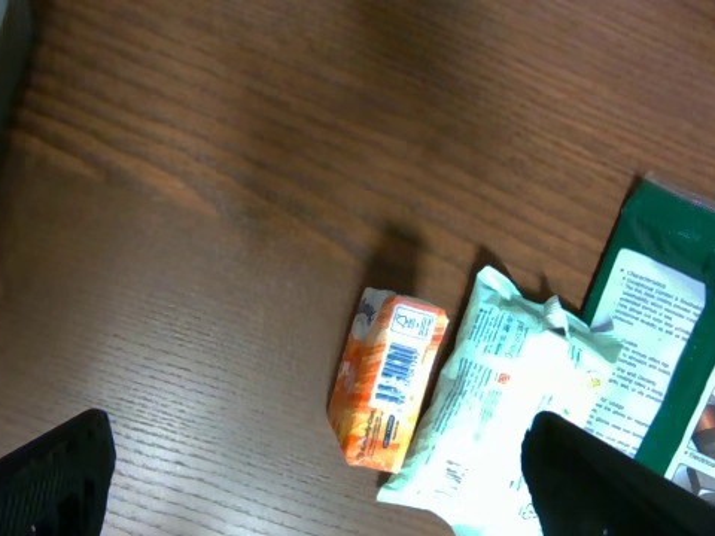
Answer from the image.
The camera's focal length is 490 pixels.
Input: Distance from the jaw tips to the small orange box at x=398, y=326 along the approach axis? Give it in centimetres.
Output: Roughly 10.1 cm.
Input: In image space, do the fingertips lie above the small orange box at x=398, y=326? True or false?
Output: False.
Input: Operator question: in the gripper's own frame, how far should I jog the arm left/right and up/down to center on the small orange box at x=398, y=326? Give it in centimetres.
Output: Right: 3.5 cm; down: 3.9 cm.
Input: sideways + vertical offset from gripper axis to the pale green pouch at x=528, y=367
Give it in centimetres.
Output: Right: 10.4 cm; down: 7.4 cm.
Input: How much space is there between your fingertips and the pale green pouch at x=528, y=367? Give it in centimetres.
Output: roughly 17.4 cm
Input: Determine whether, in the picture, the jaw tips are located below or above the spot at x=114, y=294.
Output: Below.
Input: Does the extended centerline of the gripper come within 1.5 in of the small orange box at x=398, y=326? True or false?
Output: False.
